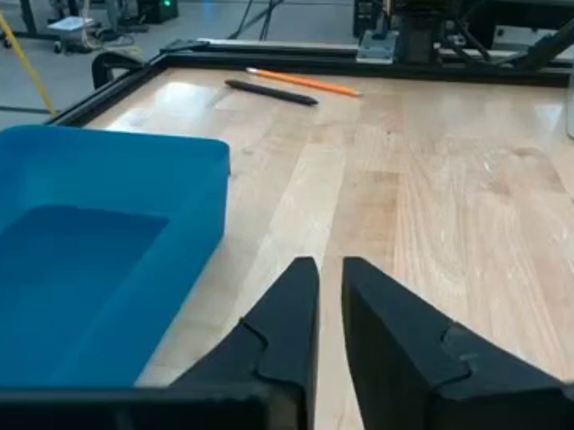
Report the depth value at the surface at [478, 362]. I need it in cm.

Somewhere near 6.3 centimeters.

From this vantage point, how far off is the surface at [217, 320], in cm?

I'd say 31.2 centimeters.

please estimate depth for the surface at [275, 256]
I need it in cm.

Roughly 36.4 centimeters.

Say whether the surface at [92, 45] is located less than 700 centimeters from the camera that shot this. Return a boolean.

True

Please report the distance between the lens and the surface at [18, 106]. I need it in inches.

118.2 inches.

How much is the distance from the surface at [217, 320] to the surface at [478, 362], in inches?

That's roughly 10.3 inches.

